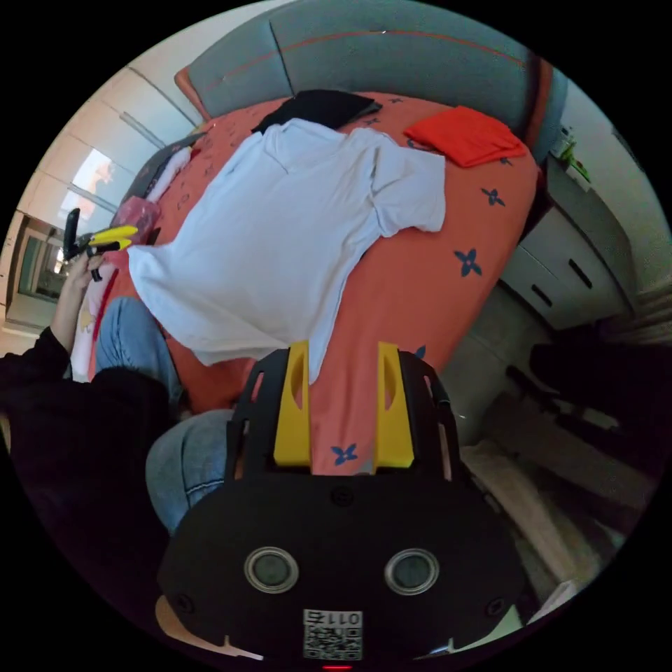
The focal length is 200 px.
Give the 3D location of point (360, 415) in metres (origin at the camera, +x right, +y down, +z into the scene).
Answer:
(0.037, 0.115, 0.297)

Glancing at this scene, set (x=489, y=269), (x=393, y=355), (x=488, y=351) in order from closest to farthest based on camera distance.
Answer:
(x=393, y=355), (x=489, y=269), (x=488, y=351)

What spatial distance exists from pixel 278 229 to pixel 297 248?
76mm

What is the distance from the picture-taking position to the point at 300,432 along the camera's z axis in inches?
2.62

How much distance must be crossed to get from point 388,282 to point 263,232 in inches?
11.23

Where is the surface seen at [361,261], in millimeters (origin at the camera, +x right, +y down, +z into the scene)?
(40, -133, 306)

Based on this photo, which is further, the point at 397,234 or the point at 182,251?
the point at 182,251

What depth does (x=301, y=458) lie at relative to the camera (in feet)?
0.193

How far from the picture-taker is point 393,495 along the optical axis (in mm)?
44

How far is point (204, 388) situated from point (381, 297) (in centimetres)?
41.3

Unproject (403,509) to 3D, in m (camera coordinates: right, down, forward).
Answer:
(0.018, 0.045, 0.040)

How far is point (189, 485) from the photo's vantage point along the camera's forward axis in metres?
0.170

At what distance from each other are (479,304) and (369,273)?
0.194m

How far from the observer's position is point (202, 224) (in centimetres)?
42.6

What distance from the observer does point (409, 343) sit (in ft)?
0.917

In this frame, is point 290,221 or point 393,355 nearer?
point 393,355

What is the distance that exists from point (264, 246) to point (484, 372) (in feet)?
3.519

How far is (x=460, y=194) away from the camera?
27.8 centimetres

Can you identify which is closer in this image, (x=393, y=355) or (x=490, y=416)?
(x=393, y=355)

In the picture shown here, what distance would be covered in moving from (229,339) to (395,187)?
44.0cm

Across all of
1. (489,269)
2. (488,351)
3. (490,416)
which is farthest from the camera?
(488,351)

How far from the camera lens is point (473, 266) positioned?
26.9 centimetres

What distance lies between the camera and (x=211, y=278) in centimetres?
38.5
